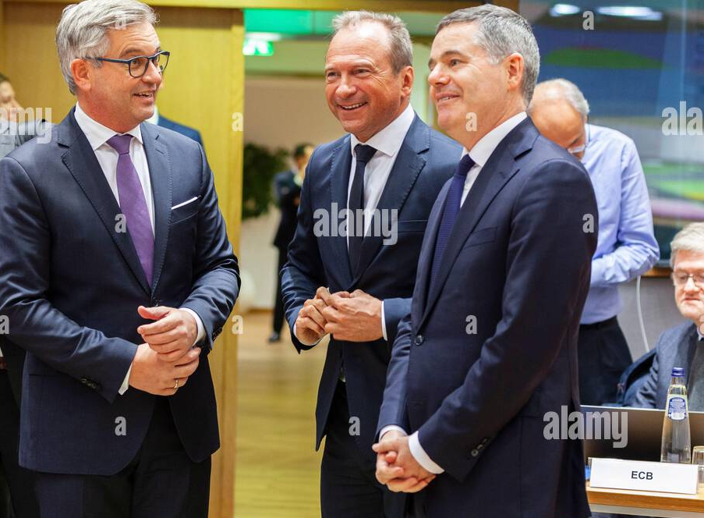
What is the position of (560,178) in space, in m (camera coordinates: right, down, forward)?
(0.43, -0.17, 2.29)

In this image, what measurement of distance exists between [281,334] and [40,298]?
11.2m

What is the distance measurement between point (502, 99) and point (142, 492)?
1278 mm

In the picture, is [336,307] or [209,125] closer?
[336,307]

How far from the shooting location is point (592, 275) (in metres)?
4.06

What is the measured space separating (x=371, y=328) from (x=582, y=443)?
2.04 ft

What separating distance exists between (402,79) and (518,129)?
609mm

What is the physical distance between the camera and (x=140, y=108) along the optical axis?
2.74m

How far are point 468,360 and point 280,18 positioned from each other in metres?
7.28

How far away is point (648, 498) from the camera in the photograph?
9.43ft

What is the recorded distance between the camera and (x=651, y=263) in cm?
426

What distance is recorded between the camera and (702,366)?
136 inches

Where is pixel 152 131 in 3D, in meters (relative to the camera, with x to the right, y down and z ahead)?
(-0.52, -0.33, 2.90)

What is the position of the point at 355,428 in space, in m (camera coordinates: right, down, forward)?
(0.01, 0.43, 2.84)

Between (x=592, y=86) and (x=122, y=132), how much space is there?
2.67 metres

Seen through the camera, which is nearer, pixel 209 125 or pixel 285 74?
pixel 209 125

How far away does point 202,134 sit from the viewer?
573cm

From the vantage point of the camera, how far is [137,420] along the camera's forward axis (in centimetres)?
267

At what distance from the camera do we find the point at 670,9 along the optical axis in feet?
15.9

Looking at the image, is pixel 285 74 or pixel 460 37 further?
pixel 285 74

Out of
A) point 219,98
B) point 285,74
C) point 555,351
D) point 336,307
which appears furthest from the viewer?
point 285,74

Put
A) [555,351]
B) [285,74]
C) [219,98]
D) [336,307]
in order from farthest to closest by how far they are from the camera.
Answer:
1. [285,74]
2. [219,98]
3. [336,307]
4. [555,351]

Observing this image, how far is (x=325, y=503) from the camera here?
9.66 ft
